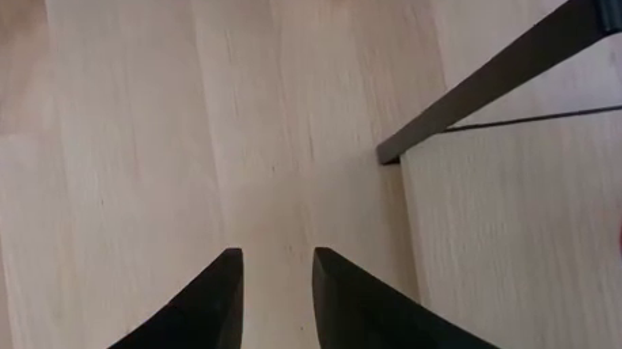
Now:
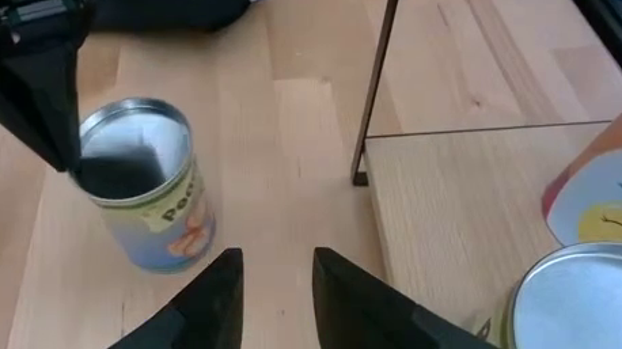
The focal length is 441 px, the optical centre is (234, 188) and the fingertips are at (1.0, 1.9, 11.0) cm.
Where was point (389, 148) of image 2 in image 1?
[435, 153]
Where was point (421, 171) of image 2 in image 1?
[475, 185]
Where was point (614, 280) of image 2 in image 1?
out of view
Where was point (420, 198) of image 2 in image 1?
[471, 230]
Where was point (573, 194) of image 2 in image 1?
out of view
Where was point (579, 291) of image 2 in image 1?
out of view
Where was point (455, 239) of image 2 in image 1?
[508, 286]
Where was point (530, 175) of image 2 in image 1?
[614, 185]
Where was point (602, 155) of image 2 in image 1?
out of view
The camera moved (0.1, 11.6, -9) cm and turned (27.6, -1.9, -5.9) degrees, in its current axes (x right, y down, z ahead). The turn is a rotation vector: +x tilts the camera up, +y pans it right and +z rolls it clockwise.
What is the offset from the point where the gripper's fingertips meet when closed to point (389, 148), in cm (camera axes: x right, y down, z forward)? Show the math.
Match in image 1: (435, 153)
Lens distortion: small
Without the rotation = (435, 153) rotated by (-27.6, 1.9, 5.9) degrees = (465, 402)
Parallax in y = 402 − 148 = 254 px
Pixels from centre = 402 − 188 = 214 px
Depth = (focal length × move down − pixels from centre × move ahead) ÷ parallax = (441 × 11.6 − 214 × (-9)) ÷ 254 = (5115.6 − (-1926)) ÷ 254 = 7041.6 ÷ 254 = 27.7 cm
Right of the camera = (x − centre x) × depth ÷ focal length = (389 − 234) × 27.7 ÷ 441 = 9.7 cm
Down from the camera = (y − centre y) × depth ÷ focal length = (148 − 188) × 27.7 ÷ 441 = -2.5 cm
From the fingertips = (right, down, depth) − fingertips = (9.7, -2.5, 27.7) − (1.0, 1.9, 11.0) = (8.7, -4.4, 16.7) cm
If I closed now, would that point be between the fingertips? no
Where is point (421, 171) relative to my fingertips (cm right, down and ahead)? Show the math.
Match in image 1: (475, 185)
Lens distortion: small
Without the rotation = (475, 185) rotated by (-27.6, 1.9, 5.9) degrees = (517, 449)
Parallax in y = 449 − 171 = 278 px
Pixels from centre = 449 − 188 = 261 px
Depth = (focal length × move down − pixels from centre × move ahead) ÷ parallax = (441 × 11.6 − 261 × (-9)) ÷ 278 = (5115.6 − (-2349)) ÷ 278 = 7464.6 ÷ 278 = 26.9 cm
Right of the camera = (x − centre x) × depth ÷ focal length = (421 − 234) × 26.9 ÷ 441 = 11.4 cm
Down from the camera = (y − centre y) × depth ÷ focal length = (171 − 188) × 26.9 ÷ 441 = -1.0 cm
From the fingertips = (right, down, depth) − fingertips = (11.4, -1.0, 26.9) − (1.0, 1.9, 11.0) = (10.4, -2.9, 15.9) cm
If I closed now, would that point be between the fingertips? no
